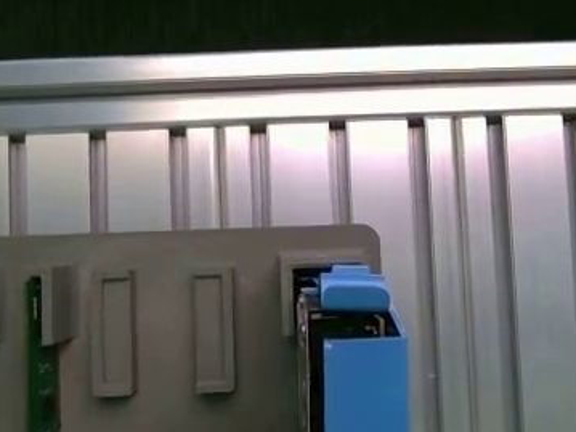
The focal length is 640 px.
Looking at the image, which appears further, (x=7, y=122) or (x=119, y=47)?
(x=119, y=47)

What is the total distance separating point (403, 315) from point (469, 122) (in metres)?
0.102

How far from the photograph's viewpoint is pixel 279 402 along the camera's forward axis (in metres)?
0.299

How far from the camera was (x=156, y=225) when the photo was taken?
1.031 ft

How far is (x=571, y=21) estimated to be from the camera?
111.6cm

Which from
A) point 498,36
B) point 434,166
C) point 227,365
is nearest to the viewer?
point 227,365

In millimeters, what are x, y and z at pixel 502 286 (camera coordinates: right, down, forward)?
(108, 35, 311)

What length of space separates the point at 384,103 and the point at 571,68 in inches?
3.87

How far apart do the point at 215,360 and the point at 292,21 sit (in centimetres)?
92.8

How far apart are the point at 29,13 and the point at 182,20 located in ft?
0.878

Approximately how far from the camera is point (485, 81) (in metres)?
0.316

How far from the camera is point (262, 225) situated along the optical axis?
316 mm

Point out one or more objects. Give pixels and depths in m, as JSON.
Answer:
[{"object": "upright silver blue-framed disk", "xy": [360, 392], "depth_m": 0.153}]

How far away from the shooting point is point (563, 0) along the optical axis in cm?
111.8

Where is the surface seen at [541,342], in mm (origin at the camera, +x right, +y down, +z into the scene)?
(126, 63, 308)

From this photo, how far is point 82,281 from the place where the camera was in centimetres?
30.2

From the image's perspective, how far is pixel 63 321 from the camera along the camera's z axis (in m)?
0.291

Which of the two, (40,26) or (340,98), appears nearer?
(340,98)
